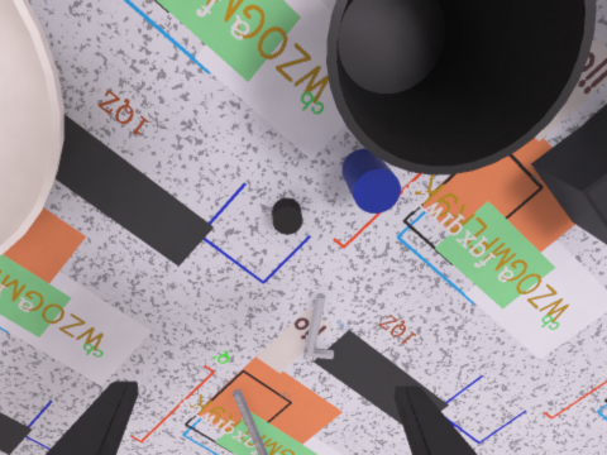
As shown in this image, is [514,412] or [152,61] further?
[514,412]

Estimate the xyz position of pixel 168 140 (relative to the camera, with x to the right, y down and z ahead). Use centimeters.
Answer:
(-6.7, -4.3, 22.5)

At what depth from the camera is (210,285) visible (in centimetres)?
26.0

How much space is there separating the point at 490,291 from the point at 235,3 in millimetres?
207

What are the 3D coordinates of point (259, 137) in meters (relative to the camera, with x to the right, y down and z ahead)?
(-0.022, -0.045, 0.227)

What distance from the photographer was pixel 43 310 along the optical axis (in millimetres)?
259

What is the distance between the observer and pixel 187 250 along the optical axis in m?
0.25

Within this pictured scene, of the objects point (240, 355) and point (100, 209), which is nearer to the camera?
point (100, 209)

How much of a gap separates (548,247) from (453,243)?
53mm

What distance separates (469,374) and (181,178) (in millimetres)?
217

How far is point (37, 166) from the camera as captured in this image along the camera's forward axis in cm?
20.0

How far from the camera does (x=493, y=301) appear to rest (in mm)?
278

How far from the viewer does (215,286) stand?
0.855ft

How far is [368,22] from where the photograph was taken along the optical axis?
206 mm

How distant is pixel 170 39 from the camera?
0.21 metres

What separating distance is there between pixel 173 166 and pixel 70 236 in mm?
72
